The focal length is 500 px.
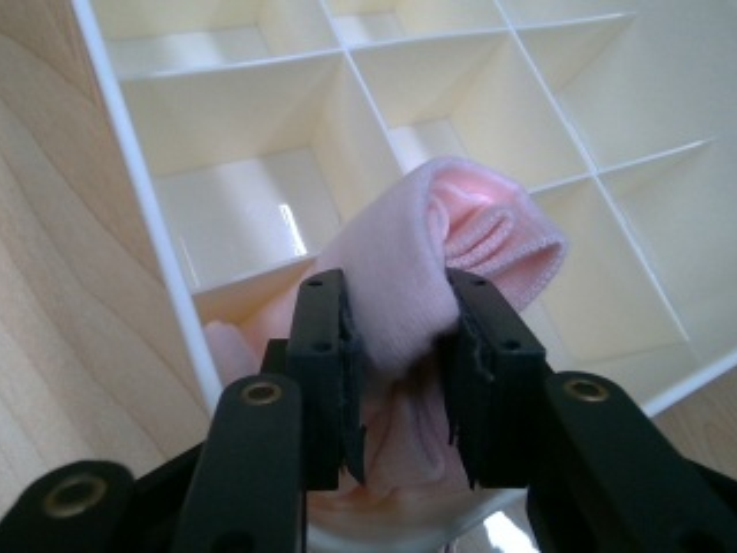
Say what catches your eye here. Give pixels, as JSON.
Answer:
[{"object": "rolled pink sock", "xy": [438, 261]}]

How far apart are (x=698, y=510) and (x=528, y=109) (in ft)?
0.49

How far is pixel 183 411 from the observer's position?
14.4 cm

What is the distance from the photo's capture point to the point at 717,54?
0.578ft

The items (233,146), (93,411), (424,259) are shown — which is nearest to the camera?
(424,259)

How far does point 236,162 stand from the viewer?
0.17 meters

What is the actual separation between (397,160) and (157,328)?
0.09 meters

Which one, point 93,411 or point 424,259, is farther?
point 93,411

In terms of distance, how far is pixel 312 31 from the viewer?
0.16 meters

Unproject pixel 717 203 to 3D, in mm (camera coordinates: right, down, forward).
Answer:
(128, -27, 187)

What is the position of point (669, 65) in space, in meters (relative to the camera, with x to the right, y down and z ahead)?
(0.112, -0.079, 0.190)

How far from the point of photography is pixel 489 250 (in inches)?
4.29

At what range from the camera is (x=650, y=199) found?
207mm

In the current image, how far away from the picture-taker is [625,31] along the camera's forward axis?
7.84 inches

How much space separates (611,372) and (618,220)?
0.05 m

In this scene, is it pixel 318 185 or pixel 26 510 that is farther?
pixel 318 185

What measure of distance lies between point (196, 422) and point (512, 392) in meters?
0.10

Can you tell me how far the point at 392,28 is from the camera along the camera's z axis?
21.7 cm
